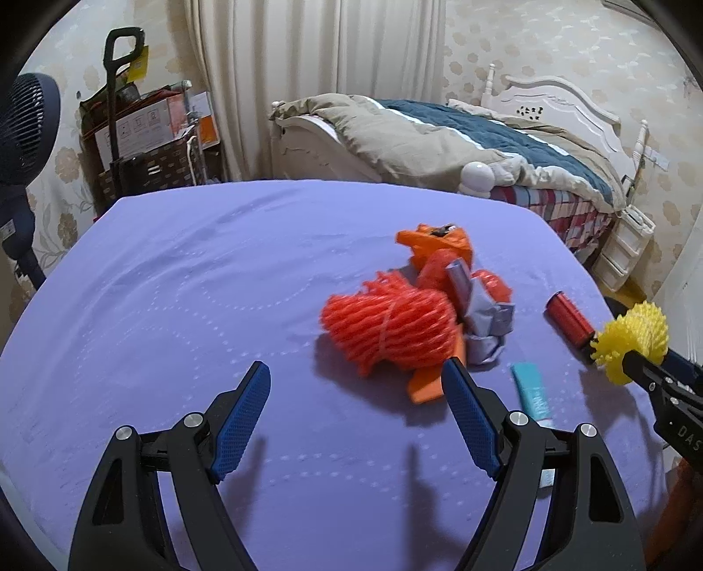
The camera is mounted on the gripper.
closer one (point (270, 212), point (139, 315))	point (139, 315)
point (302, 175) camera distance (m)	1.238
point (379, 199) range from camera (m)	0.337
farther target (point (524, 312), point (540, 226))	point (540, 226)
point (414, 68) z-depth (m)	1.622
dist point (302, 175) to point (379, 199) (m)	1.060
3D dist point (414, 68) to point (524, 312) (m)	2.407
